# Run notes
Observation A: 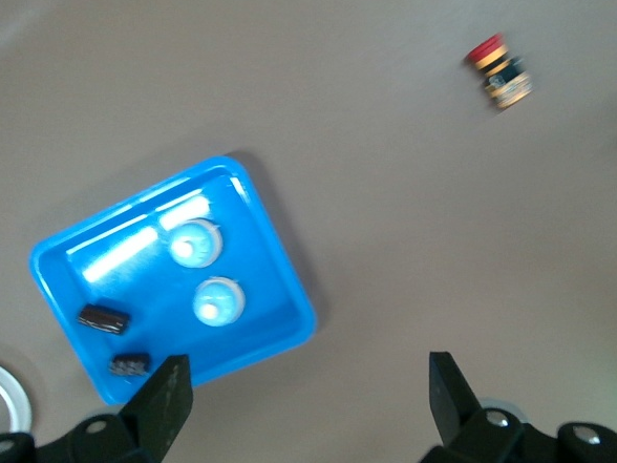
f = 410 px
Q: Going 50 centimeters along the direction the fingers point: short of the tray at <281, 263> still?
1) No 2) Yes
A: 1) No
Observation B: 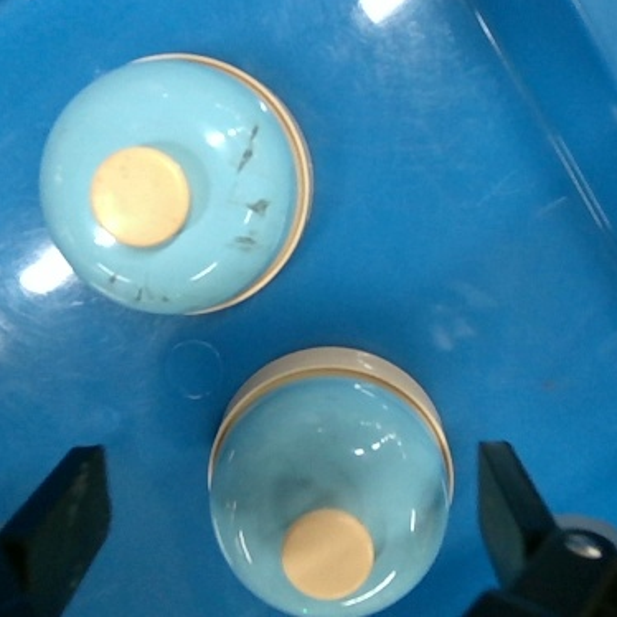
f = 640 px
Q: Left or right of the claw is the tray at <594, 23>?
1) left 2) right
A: 2) right
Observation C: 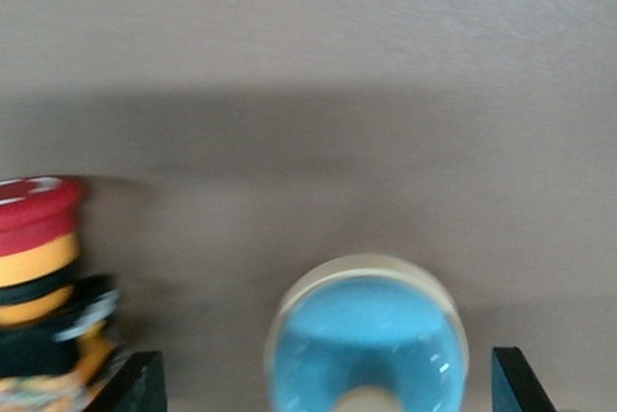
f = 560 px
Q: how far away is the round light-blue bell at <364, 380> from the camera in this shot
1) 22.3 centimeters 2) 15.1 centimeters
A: 2) 15.1 centimeters
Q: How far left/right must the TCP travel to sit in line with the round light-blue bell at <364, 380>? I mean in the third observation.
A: Right by 1.1 centimeters
